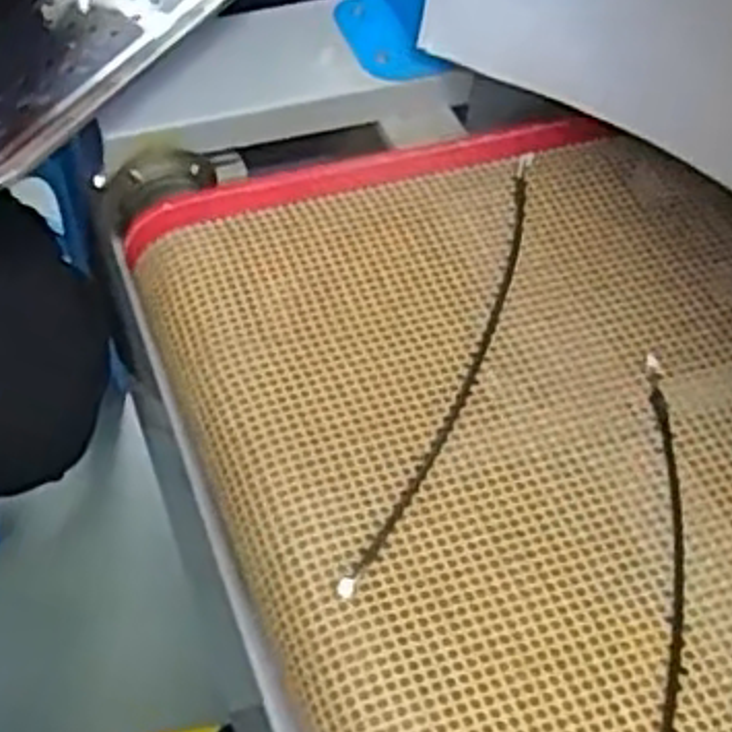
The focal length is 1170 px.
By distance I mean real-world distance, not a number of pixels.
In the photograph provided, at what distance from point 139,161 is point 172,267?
2.82 inches

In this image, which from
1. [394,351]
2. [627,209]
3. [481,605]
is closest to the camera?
[481,605]

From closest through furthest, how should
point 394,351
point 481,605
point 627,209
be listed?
point 481,605, point 394,351, point 627,209

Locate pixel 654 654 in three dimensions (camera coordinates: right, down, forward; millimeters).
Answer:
(106, 108, 474)

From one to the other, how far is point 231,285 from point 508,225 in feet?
0.464

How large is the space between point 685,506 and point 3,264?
1.265 ft

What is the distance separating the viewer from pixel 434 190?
609 mm

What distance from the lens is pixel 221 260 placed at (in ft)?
1.875

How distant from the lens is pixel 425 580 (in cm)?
48.0

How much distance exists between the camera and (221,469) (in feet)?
1.697

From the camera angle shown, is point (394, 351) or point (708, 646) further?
point (394, 351)

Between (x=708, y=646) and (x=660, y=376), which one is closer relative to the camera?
(x=708, y=646)

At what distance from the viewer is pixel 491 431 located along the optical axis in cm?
52.6

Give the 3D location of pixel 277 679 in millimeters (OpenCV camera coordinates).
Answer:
(-37, 123, 471)

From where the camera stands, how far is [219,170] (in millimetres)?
646

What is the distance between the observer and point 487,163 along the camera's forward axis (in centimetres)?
62.7

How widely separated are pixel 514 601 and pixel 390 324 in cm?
14.3

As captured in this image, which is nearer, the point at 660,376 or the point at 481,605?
the point at 481,605

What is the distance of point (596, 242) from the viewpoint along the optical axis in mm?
602

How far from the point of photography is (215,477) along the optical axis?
51.8cm

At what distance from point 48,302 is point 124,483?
1.647 feet

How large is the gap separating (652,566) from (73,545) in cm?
77.9

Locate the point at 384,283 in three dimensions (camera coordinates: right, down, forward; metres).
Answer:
(0.008, -0.040, 0.569)
